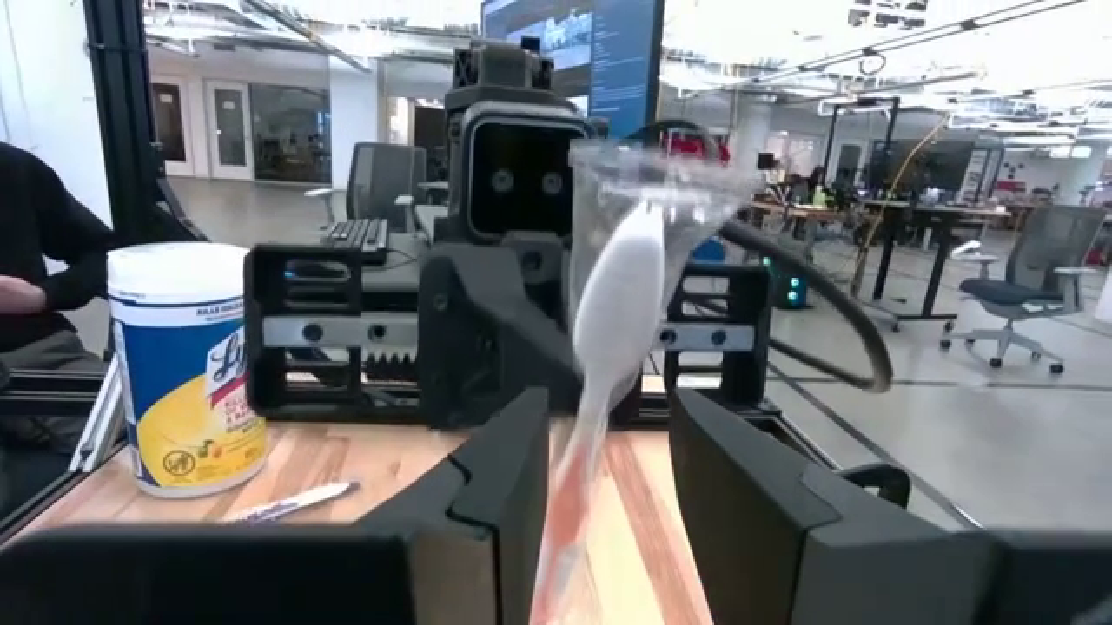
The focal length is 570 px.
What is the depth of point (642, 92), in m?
0.920
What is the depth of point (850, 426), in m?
2.753
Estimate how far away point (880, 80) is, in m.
5.454
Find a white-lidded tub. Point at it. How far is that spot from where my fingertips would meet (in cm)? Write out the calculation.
Where the fingertips would meet: at (610, 409), depth ≈ 10.9 cm
White-lidded tub: at (176, 280), depth ≈ 44.9 cm
Ahead = object depth - fingertip depth = 44.9 - 10.9 = 34.0 cm
Right of the fingertips ≈ -31.5 cm
Down from the fingertips ≈ -4.5 cm
Total distance = sqrt(ahead^2 + right^2 + down^2) = sqrt(34.0^2 + (-31.5)^2 + (-4.5)^2) = 46.6 cm
